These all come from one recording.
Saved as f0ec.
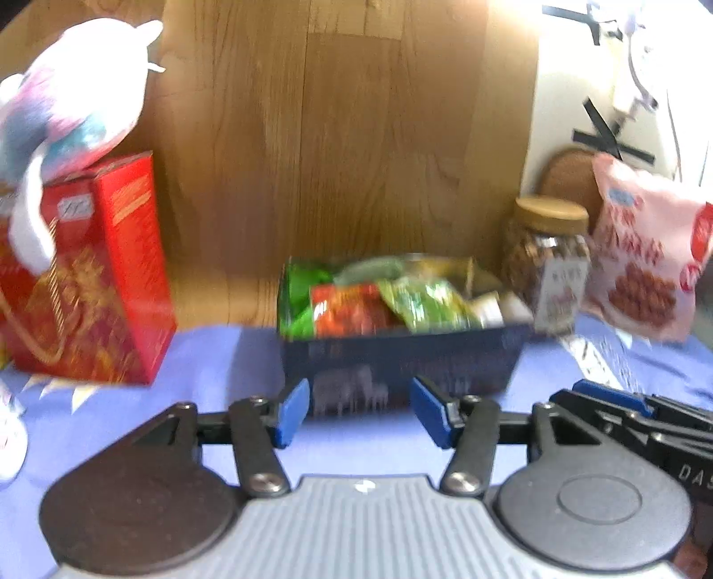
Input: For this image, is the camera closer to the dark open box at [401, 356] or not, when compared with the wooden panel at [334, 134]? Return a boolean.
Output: True
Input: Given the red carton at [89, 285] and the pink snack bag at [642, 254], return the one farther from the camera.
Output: The pink snack bag
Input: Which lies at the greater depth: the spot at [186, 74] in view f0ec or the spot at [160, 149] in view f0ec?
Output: The spot at [160, 149] in view f0ec
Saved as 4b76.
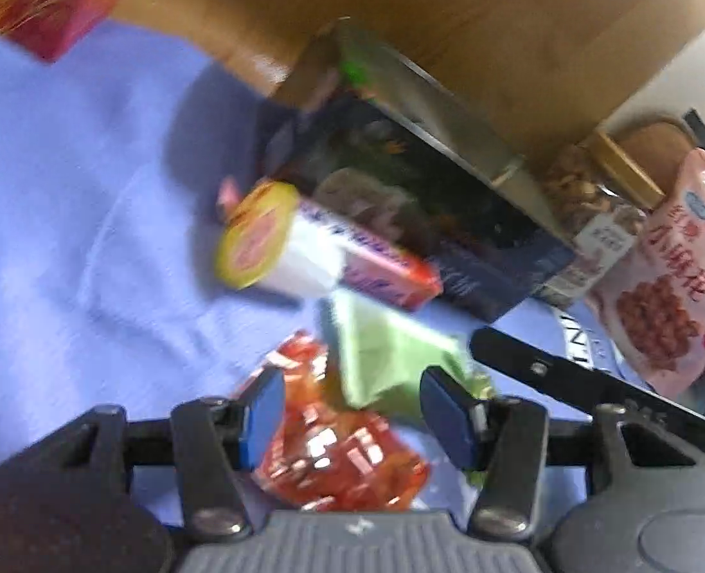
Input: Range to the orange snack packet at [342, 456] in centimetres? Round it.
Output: 17 centimetres
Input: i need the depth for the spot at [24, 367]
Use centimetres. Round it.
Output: 12 centimetres
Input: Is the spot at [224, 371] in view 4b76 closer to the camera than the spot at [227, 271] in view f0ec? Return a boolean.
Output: True
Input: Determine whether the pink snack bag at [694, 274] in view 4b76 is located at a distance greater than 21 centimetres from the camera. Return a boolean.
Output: True
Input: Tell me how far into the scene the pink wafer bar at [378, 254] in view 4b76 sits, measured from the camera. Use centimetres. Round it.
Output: 25 centimetres
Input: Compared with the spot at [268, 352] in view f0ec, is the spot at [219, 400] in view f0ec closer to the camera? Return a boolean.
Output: True
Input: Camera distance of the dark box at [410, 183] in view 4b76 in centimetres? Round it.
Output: 23 centimetres
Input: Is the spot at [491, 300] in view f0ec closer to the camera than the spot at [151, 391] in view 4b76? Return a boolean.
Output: False
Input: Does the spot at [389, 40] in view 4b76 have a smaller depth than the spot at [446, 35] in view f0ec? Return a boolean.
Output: False
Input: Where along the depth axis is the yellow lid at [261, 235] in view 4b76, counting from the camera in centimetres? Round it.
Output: 19 centimetres
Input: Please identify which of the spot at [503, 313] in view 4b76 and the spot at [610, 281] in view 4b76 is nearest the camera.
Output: The spot at [503, 313] in view 4b76
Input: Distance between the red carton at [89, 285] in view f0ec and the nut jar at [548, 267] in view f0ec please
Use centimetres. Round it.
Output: 42 centimetres
